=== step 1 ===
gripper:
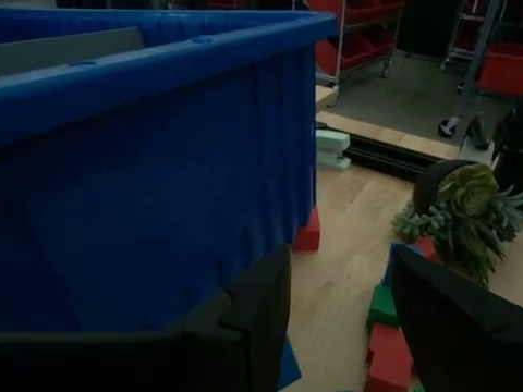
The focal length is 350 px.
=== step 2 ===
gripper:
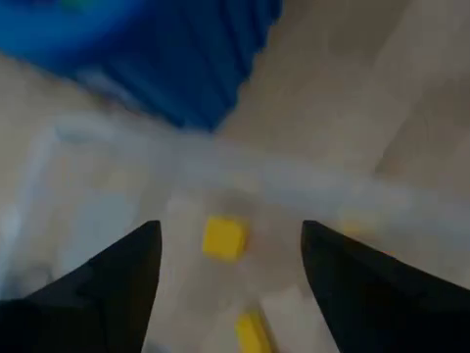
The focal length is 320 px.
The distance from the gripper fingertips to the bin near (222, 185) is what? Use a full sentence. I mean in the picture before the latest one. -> From the end effector fingertips to the bin near (222, 185) it is 131 millimeters.
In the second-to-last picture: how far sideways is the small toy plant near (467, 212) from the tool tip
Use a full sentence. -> The side offset from the fingertips to the small toy plant near (467, 212) works out to 159 millimeters to the right.
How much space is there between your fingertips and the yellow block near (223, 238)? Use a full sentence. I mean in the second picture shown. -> The yellow block near (223, 238) sits 164 millimeters from the gripper's fingertips.
